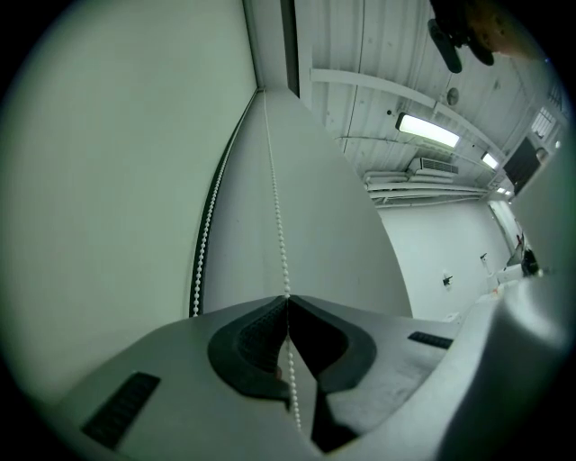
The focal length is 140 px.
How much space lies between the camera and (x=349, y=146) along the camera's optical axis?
1.50 meters

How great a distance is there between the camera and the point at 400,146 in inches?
56.89

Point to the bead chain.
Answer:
[276, 208]

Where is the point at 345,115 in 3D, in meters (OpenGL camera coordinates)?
(0.606, 1.238, -1.140)

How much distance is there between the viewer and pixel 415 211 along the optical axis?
2.03m

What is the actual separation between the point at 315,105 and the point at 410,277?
2550 millimetres

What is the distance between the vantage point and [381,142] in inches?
56.17

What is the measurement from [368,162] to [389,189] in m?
0.55

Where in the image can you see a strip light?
(429,131)

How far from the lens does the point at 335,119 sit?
118.0cm

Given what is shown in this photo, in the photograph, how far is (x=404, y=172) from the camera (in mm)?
1848

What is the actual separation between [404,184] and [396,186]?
18.7 cm

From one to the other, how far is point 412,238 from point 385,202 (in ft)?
2.57

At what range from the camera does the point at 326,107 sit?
1067mm

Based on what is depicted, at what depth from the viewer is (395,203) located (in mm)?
2058

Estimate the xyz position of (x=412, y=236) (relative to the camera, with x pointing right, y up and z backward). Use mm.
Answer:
(2120, -93, -1855)
